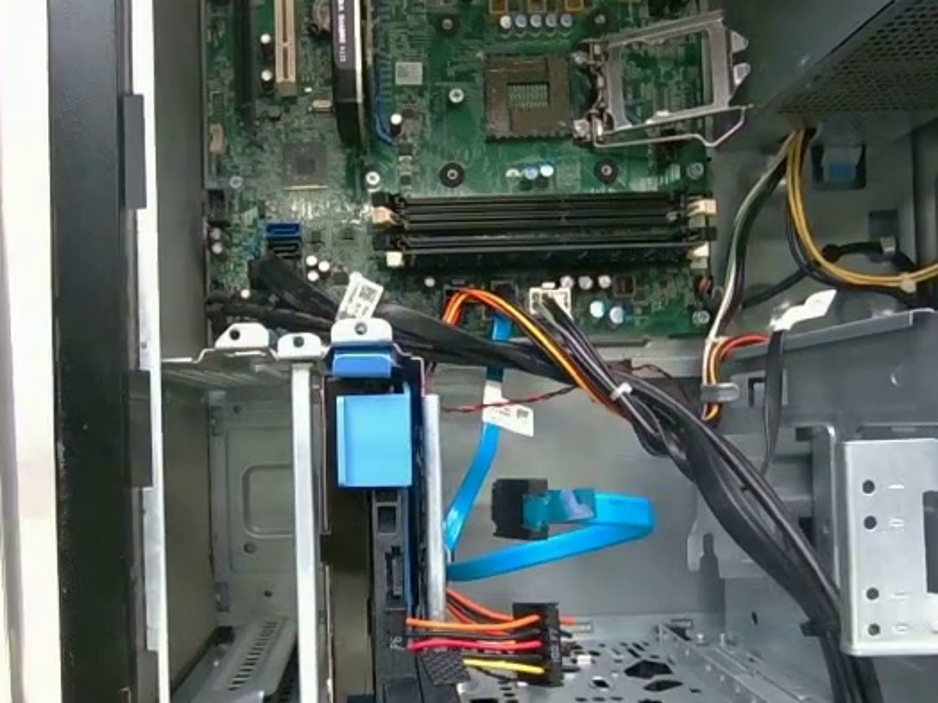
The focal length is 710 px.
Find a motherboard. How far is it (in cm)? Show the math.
Location: (405, 143)
Edge pixels: (206, 156), (707, 156)
Size in pixels = 707 - 206 = 501 px
True size ≈ 24.5 cm
Depth = focal length × true size / size in pixels = 710 × 24.5 / 501 = 34.7 cm
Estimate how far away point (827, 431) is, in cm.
25.8
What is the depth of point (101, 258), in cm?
18.9
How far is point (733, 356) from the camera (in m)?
0.32
